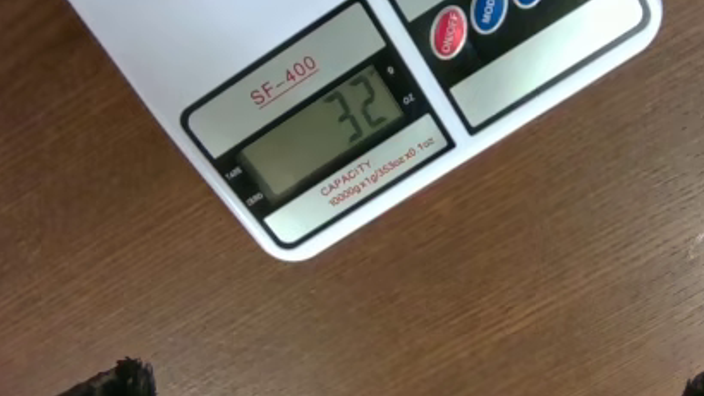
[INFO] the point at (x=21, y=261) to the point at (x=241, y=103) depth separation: 0.042 m
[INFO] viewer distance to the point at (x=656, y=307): 0.204 m
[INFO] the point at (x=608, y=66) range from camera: 0.170 m
